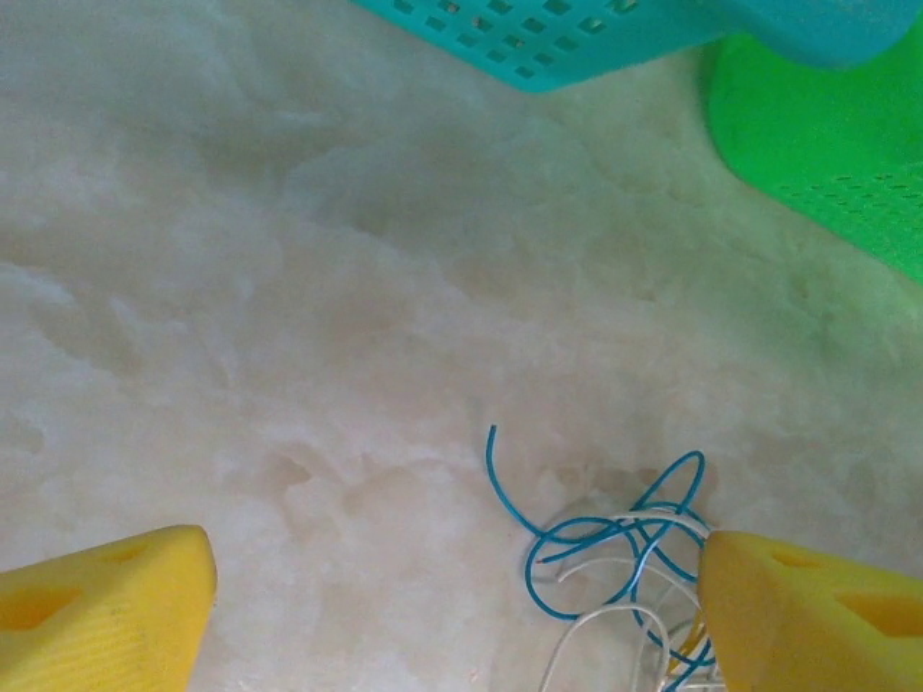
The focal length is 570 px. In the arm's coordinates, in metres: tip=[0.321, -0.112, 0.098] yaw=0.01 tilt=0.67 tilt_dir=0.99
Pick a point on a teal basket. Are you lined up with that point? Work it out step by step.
Teal basket: at (537, 43)
Spot straight below the gripper: (341, 485)
Offset right in the picture ≈ 0.044 m
Offset up in the picture ≈ 0.128 m
Picture right, in the arm's axes = (cos(yaw), sin(yaw)) = (cos(0.01), sin(0.01)) = (1.000, 0.010)
Picture up, in the arm's axes = (-sin(yaw), cos(yaw)) = (-0.010, 1.000)
Move = offset right * picture right + offset up * picture up = 0.044 * (1.000, 0.010) + 0.128 * (-0.010, 1.000) = (0.043, 0.128) m
New position = tip + move = (0.321, -0.112) + (0.043, 0.128) = (0.364, 0.016) m
Distance to move = sqrt(0.043^2 + 0.128^2) = 0.135 m
Lined up (within 0.02 m)? 0.135 >= 0.02, so no
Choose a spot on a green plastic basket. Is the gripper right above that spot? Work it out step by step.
Green plastic basket: at (828, 143)
Spot straight below the gripper: (341, 485)
Offset right in the picture ≈ 0.145 m
Offset up in the picture ≈ 0.111 m
Picture right, in the arm's axes = (cos(yaw), sin(yaw)) = (cos(0.01), sin(0.01)) = (1.000, 0.010)
Picture up, in the arm's axes = (-sin(yaw), cos(yaw)) = (-0.010, 1.000)
Move = offset right * picture right + offset up * picture up = 0.145 * (1.000, 0.010) + 0.111 * (-0.010, 1.000) = (0.144, 0.112) m
New position = tip + move = (0.321, -0.112) + (0.144, 0.112) = (0.465, 0.000) m
Distance to move = sqrt(0.144^2 + 0.112^2) = 0.182 m
Lined up (within 0.02 m)? 0.182 >= 0.02, so no
